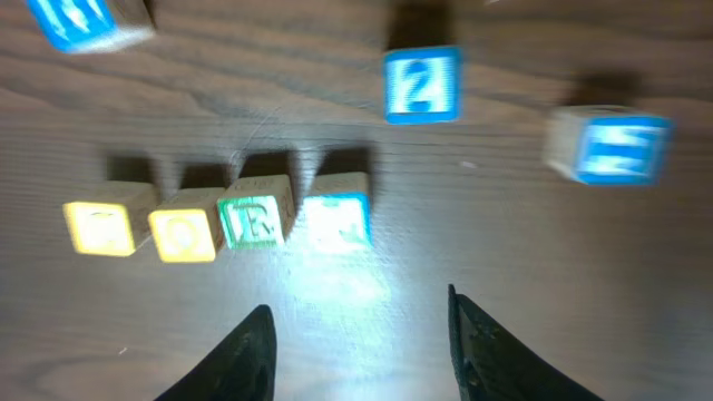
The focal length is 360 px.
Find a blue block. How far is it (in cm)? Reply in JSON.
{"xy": [421, 70], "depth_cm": 14.9}
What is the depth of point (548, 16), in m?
0.165
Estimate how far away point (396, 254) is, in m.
0.219
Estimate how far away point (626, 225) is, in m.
0.204
